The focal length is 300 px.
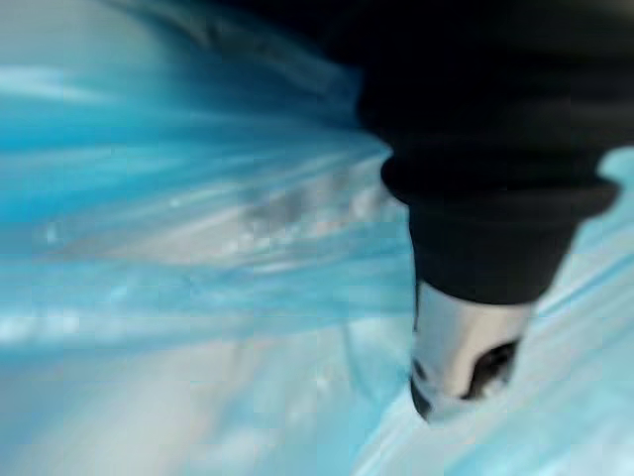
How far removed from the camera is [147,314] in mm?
140

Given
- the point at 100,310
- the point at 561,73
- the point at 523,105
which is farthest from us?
the point at 100,310

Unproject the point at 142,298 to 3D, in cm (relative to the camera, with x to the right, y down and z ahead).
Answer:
(-8.5, 2.4, 13.9)

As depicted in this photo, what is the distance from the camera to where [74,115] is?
0.127m

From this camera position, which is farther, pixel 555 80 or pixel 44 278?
pixel 44 278

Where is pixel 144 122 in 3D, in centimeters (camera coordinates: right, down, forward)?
(-8.1, -5.5, 13.4)

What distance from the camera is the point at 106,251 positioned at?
13.7 cm

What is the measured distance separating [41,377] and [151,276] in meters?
0.064

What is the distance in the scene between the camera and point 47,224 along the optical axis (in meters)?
0.129

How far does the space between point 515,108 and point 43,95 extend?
7.16 inches

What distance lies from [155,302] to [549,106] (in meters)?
0.173

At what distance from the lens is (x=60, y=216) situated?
0.428 ft

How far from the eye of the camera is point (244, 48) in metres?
0.132

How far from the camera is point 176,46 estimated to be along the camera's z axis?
0.130 m

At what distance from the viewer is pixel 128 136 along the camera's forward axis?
0.134m

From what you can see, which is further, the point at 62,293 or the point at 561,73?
the point at 62,293

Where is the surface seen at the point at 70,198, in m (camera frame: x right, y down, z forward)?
(-0.111, -0.021, 0.131)

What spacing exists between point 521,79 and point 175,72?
13.5 cm

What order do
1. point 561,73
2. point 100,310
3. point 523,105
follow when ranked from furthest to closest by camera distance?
point 100,310 > point 523,105 > point 561,73

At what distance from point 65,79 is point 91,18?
1.06 inches

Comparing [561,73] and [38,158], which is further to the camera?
[38,158]

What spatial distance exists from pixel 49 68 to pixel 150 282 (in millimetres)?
95

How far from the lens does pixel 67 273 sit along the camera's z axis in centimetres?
13.3
